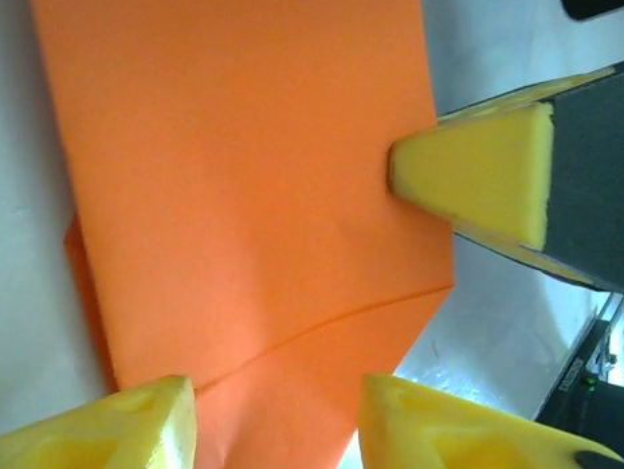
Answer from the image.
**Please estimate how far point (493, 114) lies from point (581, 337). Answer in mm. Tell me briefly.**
Estimated: 380 mm.

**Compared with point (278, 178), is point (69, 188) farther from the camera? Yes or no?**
no

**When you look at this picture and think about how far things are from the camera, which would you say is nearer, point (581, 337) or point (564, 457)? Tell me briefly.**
Point (564, 457) is the nearer one.

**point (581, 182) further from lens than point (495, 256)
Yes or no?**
no

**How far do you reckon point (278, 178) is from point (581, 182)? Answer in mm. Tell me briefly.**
They're about 70 mm apart.

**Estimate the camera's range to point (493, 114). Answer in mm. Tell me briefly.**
125 mm.

